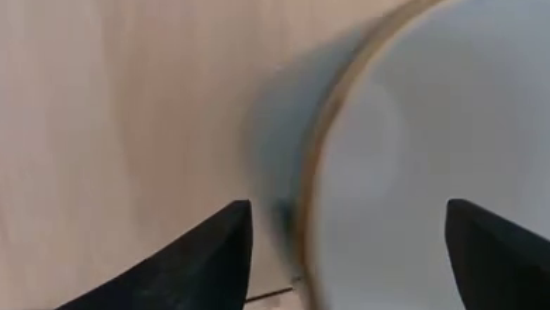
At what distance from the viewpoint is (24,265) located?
183 mm

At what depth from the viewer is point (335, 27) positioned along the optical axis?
0.20 meters

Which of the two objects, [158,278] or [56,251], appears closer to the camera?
[158,278]

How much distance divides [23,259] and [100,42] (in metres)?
0.09

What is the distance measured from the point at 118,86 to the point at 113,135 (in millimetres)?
19

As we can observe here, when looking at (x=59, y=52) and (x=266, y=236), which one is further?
(x=266, y=236)

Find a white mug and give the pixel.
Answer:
[483, 164]

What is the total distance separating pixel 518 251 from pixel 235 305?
53 millimetres

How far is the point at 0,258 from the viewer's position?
31.4 centimetres

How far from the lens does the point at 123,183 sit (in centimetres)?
18.8

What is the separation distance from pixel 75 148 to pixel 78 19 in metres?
0.05

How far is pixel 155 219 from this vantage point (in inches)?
7.59

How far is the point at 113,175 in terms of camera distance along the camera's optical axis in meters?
0.19

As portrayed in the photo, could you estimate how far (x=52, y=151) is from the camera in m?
0.18

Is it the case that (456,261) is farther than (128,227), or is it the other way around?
(128,227)

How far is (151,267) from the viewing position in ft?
0.24

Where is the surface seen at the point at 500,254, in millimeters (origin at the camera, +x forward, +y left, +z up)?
(80, -41, -18)

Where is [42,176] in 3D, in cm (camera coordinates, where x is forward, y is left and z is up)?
(18.0, 8.7, -0.8)
